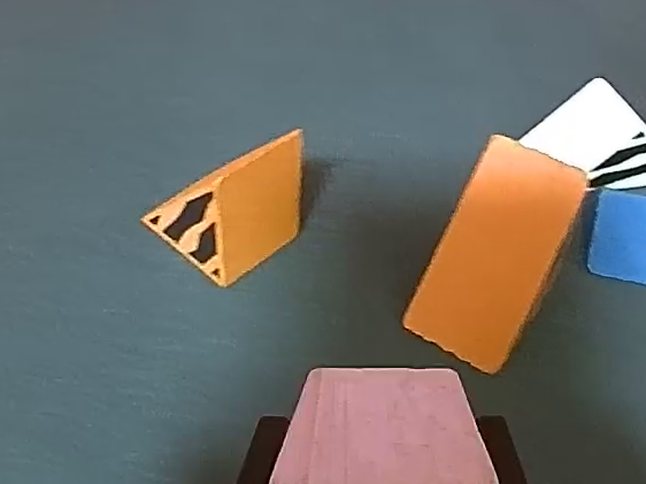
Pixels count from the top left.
(1) To set a sponge in the same half of the image as the small block near (636, 235), should the robot put it in the right or left half?
Solution: right
(2) Seen from the camera, does reaching the orange block near (489, 270) from its left put the hand between the small block near (636, 235) and the orange block near (489, 270)?
Solution: no
